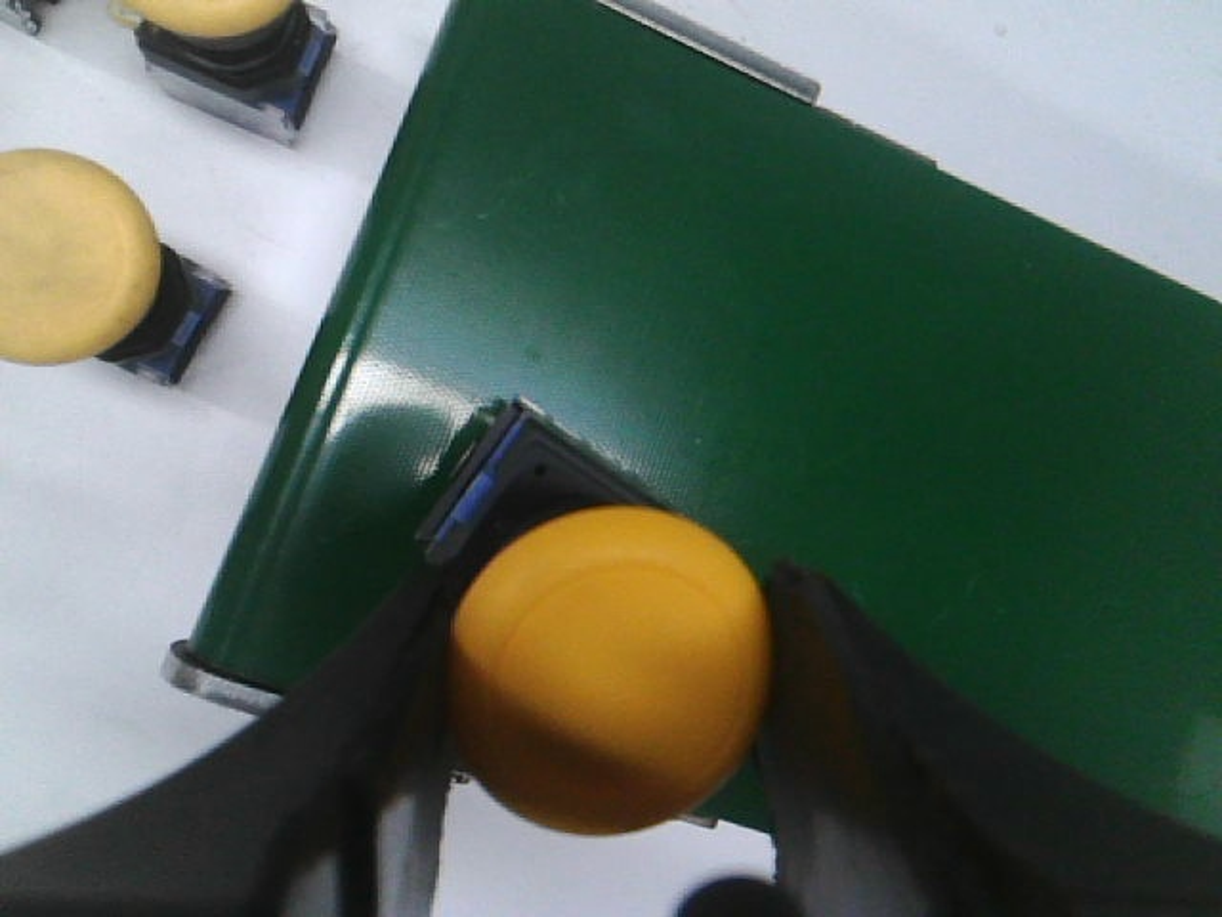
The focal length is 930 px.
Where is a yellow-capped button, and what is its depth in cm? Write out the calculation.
Location: (79, 237)
Opposite edges: (80, 157), (80, 358)
Size in pixels = 358 - 157 = 201 px
Real size ≈ 3.5 cm
Distance = focal length · real size / size in pixels = 930 · 3.5 / 201 = 16.2 cm
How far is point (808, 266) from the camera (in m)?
0.204
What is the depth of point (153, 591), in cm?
23.3
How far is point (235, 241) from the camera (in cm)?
24.0
